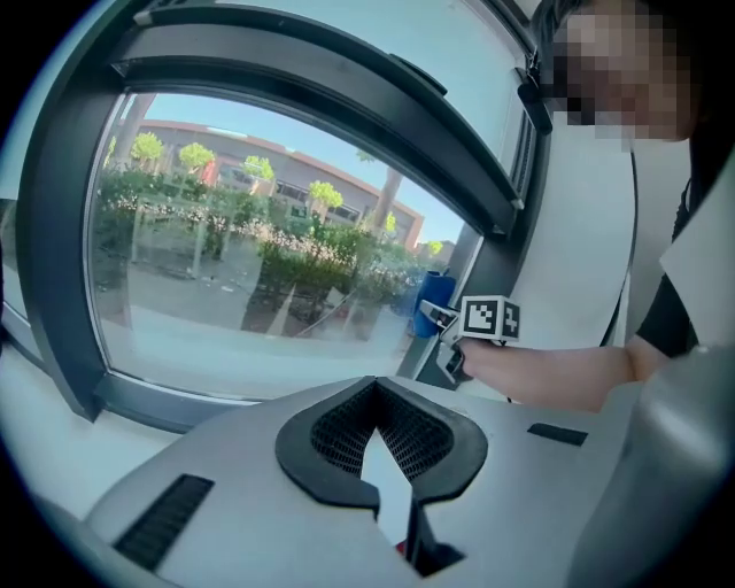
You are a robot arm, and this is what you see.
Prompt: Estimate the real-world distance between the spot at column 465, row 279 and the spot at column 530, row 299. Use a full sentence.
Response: As the crow flies, the spot at column 465, row 279 to the spot at column 530, row 299 is 18.4 centimeters.

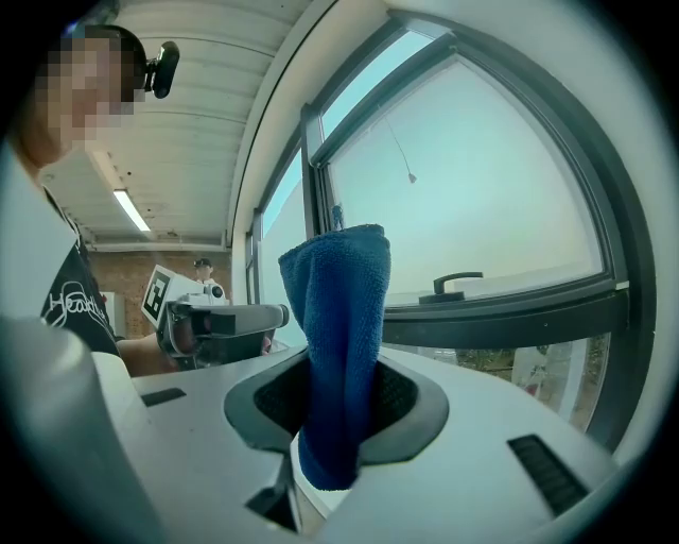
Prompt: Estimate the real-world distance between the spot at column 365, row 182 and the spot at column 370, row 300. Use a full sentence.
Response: As the crow flies, the spot at column 365, row 182 to the spot at column 370, row 300 is 66.5 centimeters.

